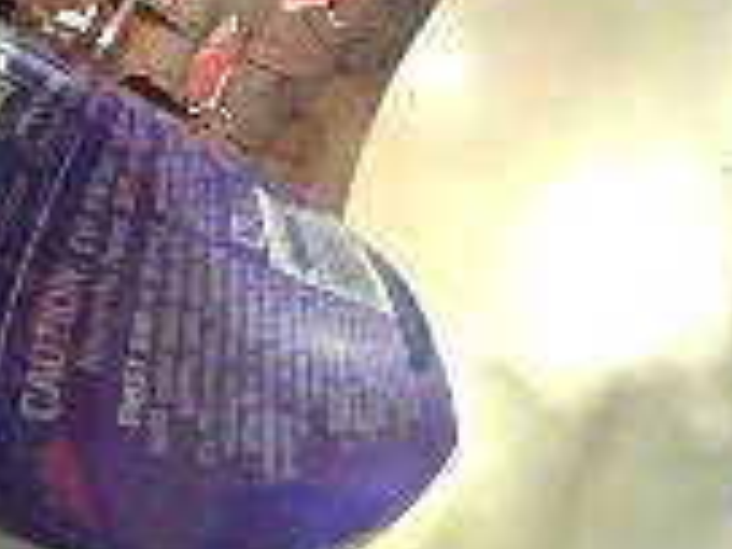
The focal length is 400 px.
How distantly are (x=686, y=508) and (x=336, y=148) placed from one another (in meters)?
1.74

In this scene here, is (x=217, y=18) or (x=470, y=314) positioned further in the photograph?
(x=217, y=18)

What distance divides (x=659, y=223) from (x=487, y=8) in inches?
10.25

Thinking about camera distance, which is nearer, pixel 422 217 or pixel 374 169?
pixel 422 217

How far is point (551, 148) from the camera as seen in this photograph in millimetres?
248

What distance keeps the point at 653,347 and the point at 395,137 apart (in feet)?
0.86

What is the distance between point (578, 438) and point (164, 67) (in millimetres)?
4456

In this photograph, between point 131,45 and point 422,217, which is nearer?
point 422,217

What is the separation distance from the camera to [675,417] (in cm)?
16.1

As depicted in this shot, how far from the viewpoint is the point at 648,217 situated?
0.20 metres

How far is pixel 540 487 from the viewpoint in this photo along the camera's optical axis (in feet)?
0.64

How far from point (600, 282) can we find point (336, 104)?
1815mm

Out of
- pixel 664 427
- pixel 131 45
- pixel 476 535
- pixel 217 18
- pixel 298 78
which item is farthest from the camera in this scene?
pixel 131 45

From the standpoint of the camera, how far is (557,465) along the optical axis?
0.636 ft

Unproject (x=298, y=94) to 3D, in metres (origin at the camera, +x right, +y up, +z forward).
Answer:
(-0.375, 0.956, 2.070)

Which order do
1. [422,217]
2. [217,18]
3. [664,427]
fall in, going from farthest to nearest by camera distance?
1. [217,18]
2. [422,217]
3. [664,427]

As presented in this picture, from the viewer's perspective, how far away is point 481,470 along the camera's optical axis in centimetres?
22.1

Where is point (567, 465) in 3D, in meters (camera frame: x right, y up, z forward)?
(0.109, -0.106, 0.190)

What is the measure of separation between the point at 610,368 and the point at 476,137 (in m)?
0.19

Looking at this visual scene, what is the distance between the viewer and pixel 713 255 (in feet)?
0.55

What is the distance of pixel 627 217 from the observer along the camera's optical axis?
0.20 m

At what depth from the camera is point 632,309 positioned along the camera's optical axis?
19.1 centimetres

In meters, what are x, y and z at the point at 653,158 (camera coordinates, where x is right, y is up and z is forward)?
(0.171, 0.073, 0.202)
